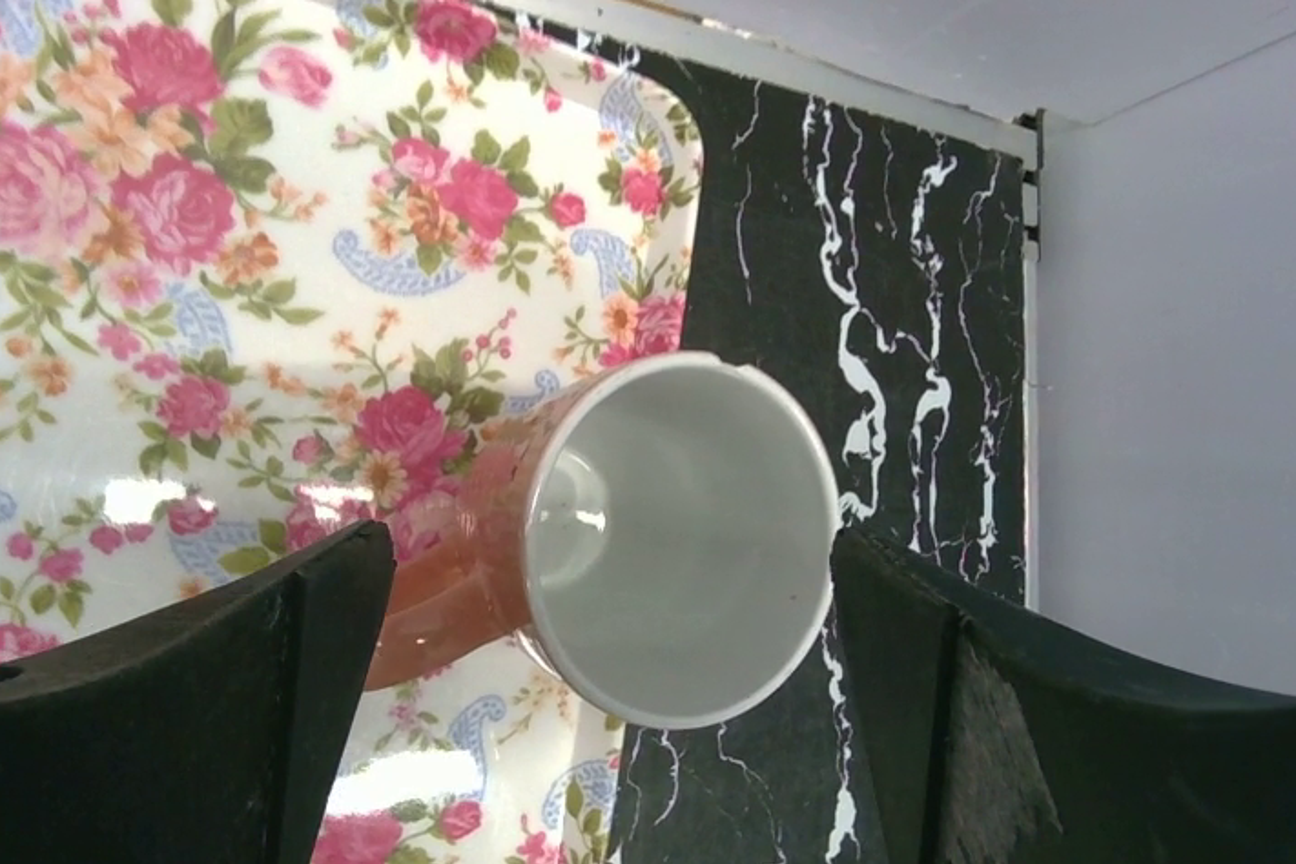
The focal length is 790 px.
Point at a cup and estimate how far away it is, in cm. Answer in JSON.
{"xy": [633, 547], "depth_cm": 25.3}
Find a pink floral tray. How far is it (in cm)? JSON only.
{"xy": [279, 228], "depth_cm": 23.0}
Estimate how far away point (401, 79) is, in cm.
24.7
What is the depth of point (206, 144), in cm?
22.2
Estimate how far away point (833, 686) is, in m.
0.321
